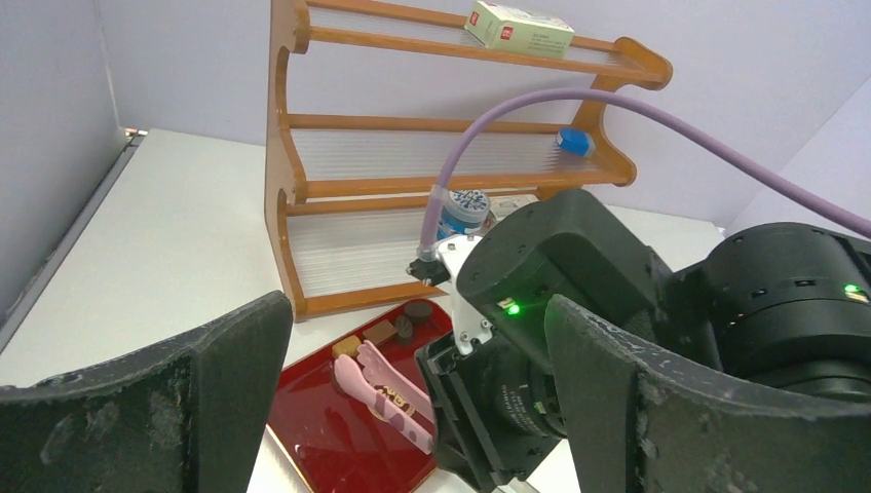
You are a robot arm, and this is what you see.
Operator: Exercise: find the lateral displacement from the fingertips to the red tray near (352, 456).
Robot: left by 7.1 centimeters
Operator: Where along the depth axis is the red tray, counting from the camera?
Robot: about 41.4 centimeters
